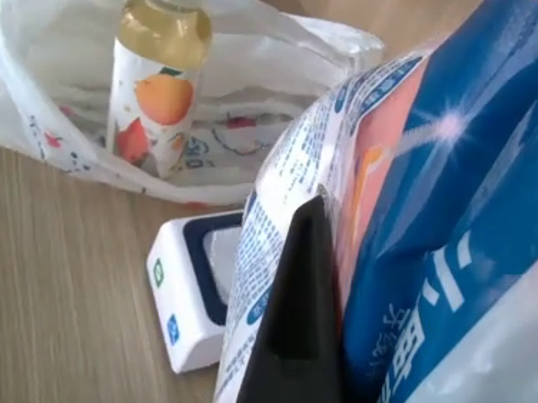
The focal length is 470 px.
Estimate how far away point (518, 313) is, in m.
0.05
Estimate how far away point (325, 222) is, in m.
0.10
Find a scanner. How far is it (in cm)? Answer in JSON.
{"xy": [195, 286], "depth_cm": 30.2}
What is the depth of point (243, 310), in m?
0.12
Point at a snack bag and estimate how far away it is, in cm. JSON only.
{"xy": [517, 246], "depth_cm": 5.2}
